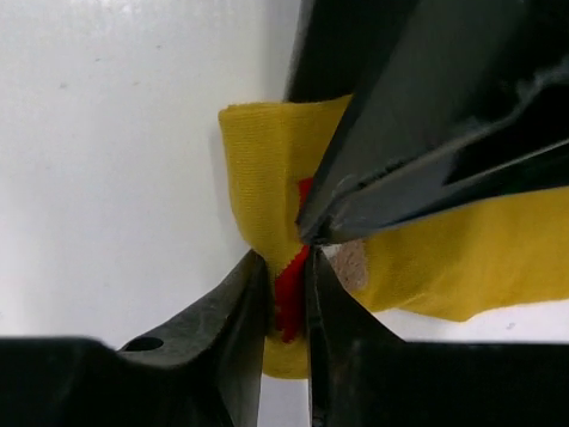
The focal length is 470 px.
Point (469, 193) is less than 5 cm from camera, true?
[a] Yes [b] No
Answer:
b
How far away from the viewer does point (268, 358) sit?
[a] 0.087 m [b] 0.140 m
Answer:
b
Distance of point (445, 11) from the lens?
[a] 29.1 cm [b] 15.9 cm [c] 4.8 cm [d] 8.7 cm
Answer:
c
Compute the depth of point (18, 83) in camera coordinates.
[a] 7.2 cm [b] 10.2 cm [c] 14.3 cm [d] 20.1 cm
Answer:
c
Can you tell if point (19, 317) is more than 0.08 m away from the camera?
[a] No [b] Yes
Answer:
b
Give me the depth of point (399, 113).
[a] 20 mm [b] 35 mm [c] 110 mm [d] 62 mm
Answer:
d
